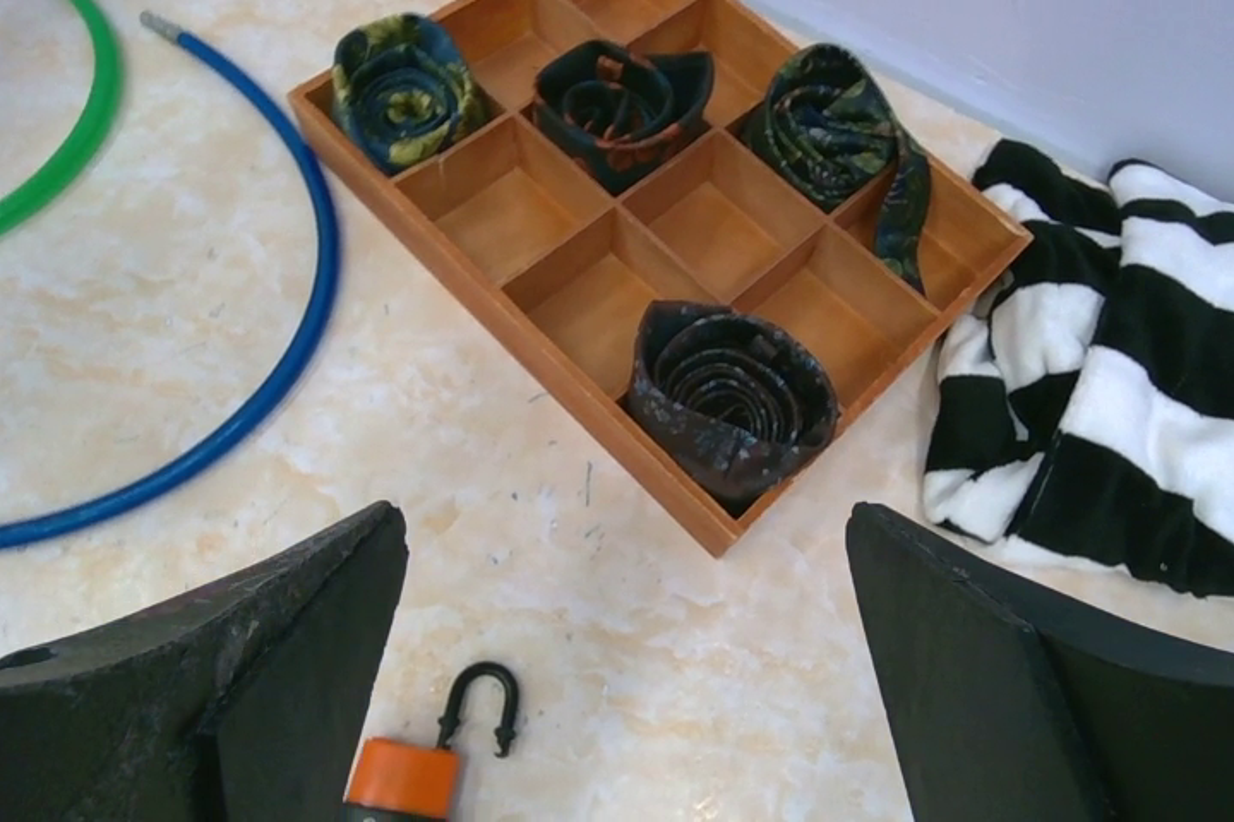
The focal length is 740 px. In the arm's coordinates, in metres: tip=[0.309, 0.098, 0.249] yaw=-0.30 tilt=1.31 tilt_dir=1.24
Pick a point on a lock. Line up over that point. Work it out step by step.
Lock: pixel (407, 774)
Going straight down, the gripper lands at: (583, 661)
Offset right in the image ≈ -0.075 m
Offset up in the image ≈ -0.049 m
Image right, in the arm's axes = (cos(yaw), sin(yaw)) = (cos(-0.30), sin(-0.30)) = (0.955, -0.296)
Image up, in the arm's axes = (-sin(yaw), cos(yaw)) = (0.296, 0.955)
Move = offset right × image right + offset up × image up = -0.075 × (0.955, -0.296) + (-0.049) × (0.296, 0.955) = (-0.086, -0.025) m
Target = tip + move = (0.309, 0.098) + (-0.086, -0.025) = (0.223, 0.073) m
Distance to move = √((-0.086)² + (-0.025)²) = 0.090 m
Already lined up (within 0.02 m)? 0.090 ≥ 0.02, so no
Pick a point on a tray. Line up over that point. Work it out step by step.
Tray: pixel (516, 192)
Going straight down, the gripper lands at: (583, 661)
Offset right in the image ≈ -0.051 m
Offset up in the image ≈ 0.272 m
Image right, in the arm's axes = (cos(yaw), sin(yaw)) = (cos(-0.30), sin(-0.30)) = (0.955, -0.296)
Image up, in the arm's axes = (-sin(yaw), cos(yaw)) = (0.296, 0.955)
Move = offset right × image right + offset up × image up = -0.051 × (0.955, -0.296) + 0.272 × (0.296, 0.955) = (0.032, 0.275) m
Target = tip + move = (0.309, 0.098) + (0.032, 0.275) = (0.341, 0.373) m
Distance to move = √(0.032² + 0.275²) = 0.277 m
Already lined up (within 0.02 m)? 0.277 ≥ 0.02, so no
